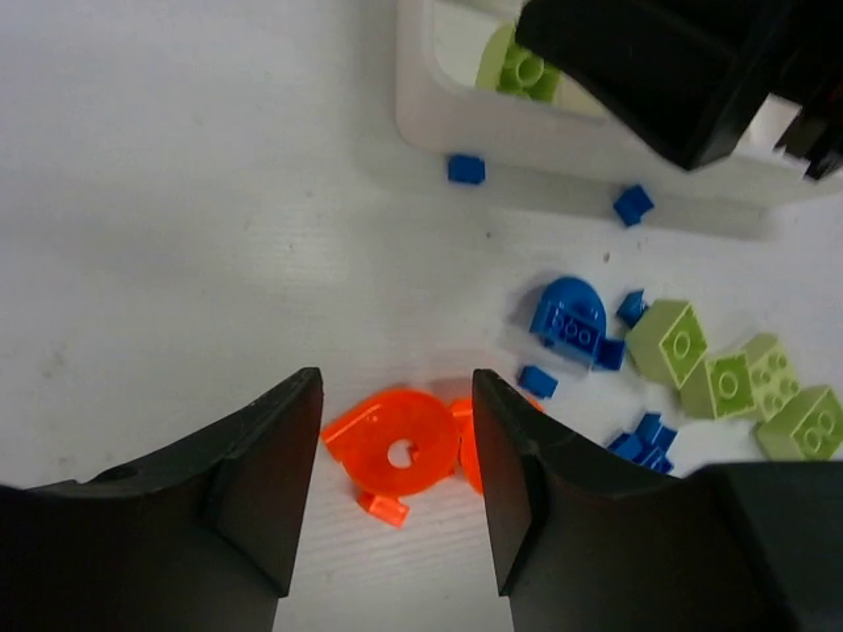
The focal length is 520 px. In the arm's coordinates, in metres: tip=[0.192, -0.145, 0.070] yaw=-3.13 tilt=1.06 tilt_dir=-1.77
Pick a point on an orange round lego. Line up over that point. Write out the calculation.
Orange round lego: pixel (397, 415)
Spot straight below the gripper: (351, 384)
Error right in the picture ≈ 0.018 m
Error up in the picture ≈ -0.013 m
Picture right, in the arm's axes = (cos(yaw), sin(yaw)) = (cos(-3.13), sin(-3.13)) = (-1.000, -0.012)
Picture up, in the arm's axes = (-sin(yaw), cos(yaw)) = (0.012, -1.000)
Move = error right * picture right + error up * picture up = 0.018 * (-1.000, -0.012) + (-0.013) * (0.012, -1.000) = (-0.018, 0.013) m
Goal = tip + move = (0.192, -0.145) + (-0.018, 0.013) = (0.174, -0.132) m
Length of the move = sqrt((-0.018)^2 + 0.013^2) = 0.022 m
Lined up to begin with (within 0.02 m)? 0.022 >= 0.02, so no
